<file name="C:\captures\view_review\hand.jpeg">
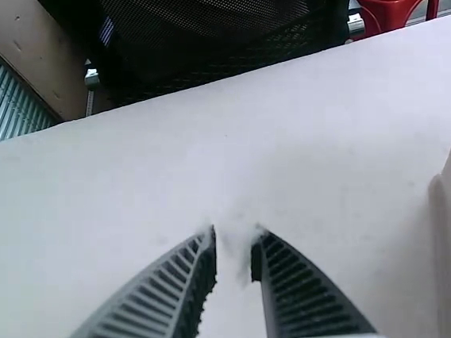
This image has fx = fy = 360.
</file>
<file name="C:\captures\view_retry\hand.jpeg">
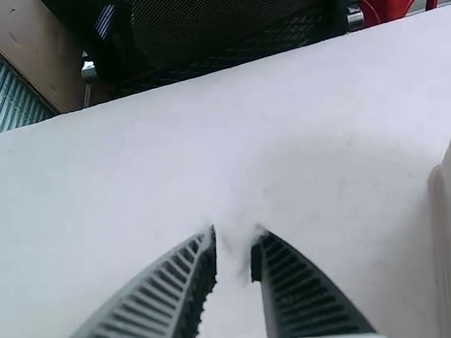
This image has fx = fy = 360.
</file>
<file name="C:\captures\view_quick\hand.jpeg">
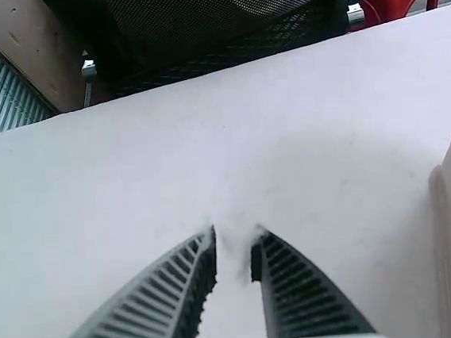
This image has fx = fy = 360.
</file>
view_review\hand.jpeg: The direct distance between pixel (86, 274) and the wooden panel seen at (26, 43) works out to 108.8 centimetres.
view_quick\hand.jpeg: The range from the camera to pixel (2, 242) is 30.6 centimetres.
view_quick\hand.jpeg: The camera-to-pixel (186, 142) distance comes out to 33.6 centimetres.
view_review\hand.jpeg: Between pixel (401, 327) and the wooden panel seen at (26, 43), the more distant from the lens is the wooden panel seen at (26, 43).
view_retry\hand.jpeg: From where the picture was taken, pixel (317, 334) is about 8.2 centimetres away.
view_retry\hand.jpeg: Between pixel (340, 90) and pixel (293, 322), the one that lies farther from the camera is pixel (340, 90).
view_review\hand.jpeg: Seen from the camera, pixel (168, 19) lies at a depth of 54.9 centimetres.
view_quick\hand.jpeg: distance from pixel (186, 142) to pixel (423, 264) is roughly 21.5 centimetres
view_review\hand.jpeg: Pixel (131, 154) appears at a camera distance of 35.4 centimetres.
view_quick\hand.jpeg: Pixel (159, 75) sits 66.0 centimetres from the camera.
